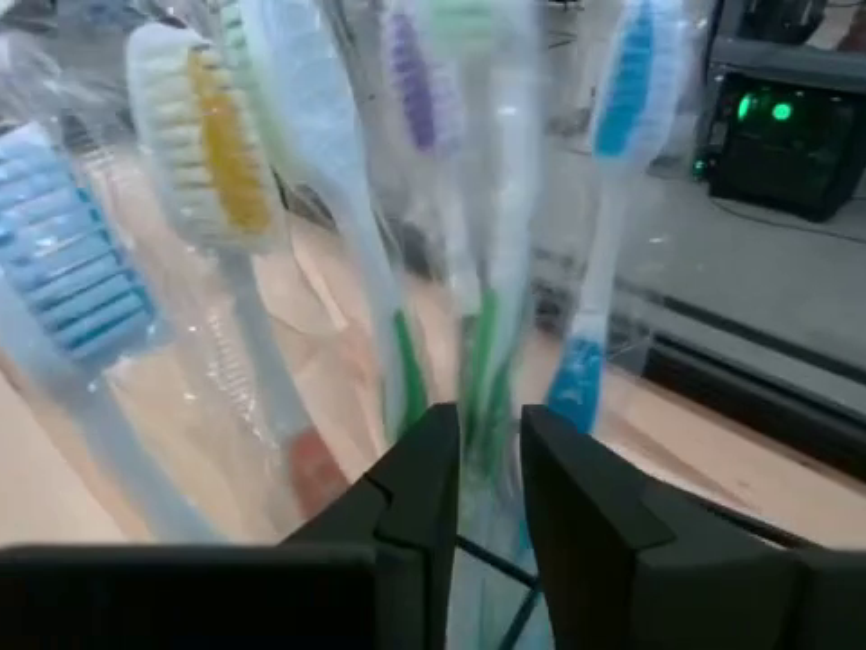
<question>Does the toothbrush @ [13, 228] lie closer than 20 cm to the tips of the claw? Answer yes or no.</question>
<answer>Yes</answer>
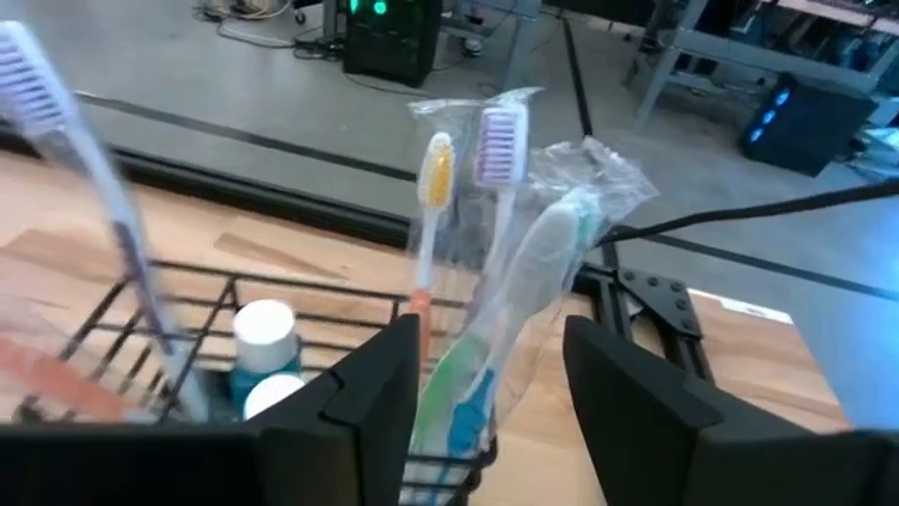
<question>Does the toothbrush @ [35, 97] lie closer than 9 cm to the tips of the claw? Answer yes or no.</question>
<answer>No</answer>
